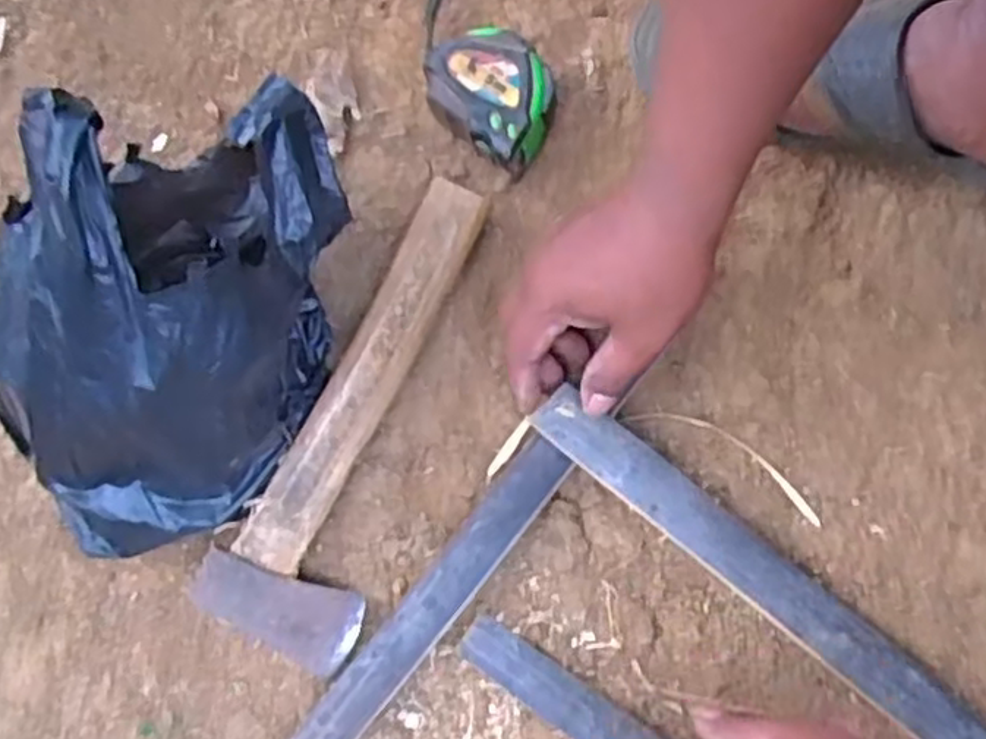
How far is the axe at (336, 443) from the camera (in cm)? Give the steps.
Edge pixels: (487, 201), (232, 629)
Real size ~ 27.8 cm
Size in the image = sqrt((487 - 232)**2 + (629 - 201)**2) = 498 px
Focal length ~ 930 px
Distance from the camera = focal length * real size / size in the image = 930 * 27.8 / 498 = 51.9 cm
